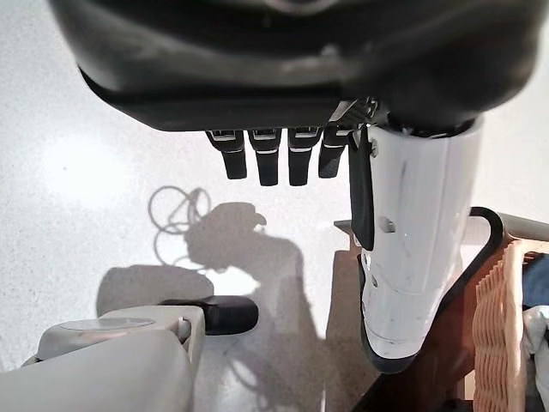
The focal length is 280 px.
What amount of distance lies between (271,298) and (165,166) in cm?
32.1

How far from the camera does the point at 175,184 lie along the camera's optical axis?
0.53 meters

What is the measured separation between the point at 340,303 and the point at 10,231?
589mm

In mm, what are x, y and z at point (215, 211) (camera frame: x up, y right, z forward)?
(-18, -127, 532)

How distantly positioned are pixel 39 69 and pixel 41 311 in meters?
0.45

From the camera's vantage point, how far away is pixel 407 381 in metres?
0.32

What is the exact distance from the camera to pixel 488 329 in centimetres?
21.9

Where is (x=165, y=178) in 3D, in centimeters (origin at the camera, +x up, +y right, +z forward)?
(4.5, -21.9, 52.5)

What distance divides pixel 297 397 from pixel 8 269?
52.1 cm

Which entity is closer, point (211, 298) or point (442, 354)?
point (442, 354)

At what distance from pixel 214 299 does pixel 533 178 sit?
93.7 cm

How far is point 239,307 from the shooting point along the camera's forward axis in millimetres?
464

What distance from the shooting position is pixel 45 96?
0.52 meters

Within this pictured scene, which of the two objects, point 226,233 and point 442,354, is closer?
point 442,354

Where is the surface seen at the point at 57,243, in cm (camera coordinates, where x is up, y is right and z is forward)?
(-6.9, -37.3, 46.3)

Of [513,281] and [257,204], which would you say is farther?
[257,204]

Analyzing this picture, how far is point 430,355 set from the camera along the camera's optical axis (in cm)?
29.2

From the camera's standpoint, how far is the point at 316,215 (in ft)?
1.93

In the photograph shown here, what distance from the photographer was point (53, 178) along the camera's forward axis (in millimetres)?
487

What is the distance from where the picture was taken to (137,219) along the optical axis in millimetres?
496

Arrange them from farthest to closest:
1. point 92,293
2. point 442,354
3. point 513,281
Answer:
point 92,293 → point 442,354 → point 513,281

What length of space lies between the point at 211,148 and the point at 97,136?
0.21 m

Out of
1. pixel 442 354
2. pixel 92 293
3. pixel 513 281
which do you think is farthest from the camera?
pixel 92 293
